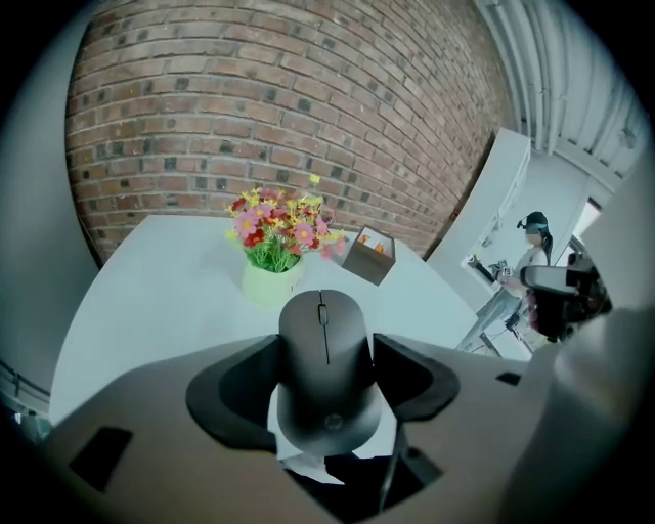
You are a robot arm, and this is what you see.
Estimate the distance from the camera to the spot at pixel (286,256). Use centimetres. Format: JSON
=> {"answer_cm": 24}
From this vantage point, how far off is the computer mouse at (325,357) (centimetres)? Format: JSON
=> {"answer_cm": 9}
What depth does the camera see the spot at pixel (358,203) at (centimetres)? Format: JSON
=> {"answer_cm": 67}
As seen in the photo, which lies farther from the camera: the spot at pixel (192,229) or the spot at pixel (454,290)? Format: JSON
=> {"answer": "spot at pixel (454,290)"}
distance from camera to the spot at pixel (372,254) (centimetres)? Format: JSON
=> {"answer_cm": 41}
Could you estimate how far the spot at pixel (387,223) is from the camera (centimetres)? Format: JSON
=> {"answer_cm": 84}
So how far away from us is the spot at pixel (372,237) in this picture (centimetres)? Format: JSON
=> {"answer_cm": 54}
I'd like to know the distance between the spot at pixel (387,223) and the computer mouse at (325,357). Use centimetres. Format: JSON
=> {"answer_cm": 87}
